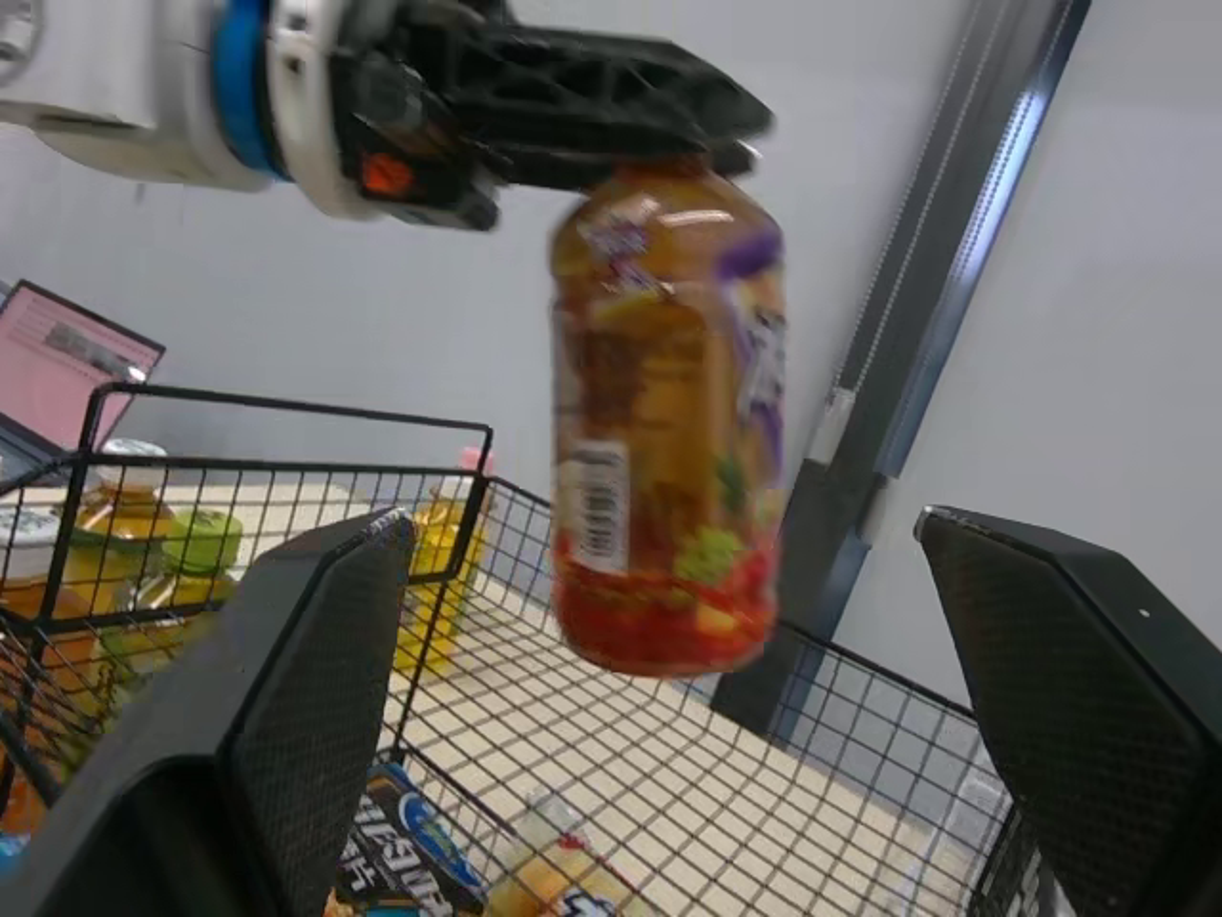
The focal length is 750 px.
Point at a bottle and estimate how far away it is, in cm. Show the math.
Position in the image: (669, 314)
Endpoints: (667, 163), (670, 675)
Size in pixels = √((670 − 667)² + (675 − 163)²) = 512 px
True size ≈ 11.1 cm
Depth = focal length × true size / size in pixels = 750 × 11.1 / 512 = 16.3 cm
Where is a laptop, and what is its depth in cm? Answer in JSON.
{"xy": [62, 348], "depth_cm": 94.3}
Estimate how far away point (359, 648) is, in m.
0.081
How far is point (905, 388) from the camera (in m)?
0.678
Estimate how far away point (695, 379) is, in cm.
15.8
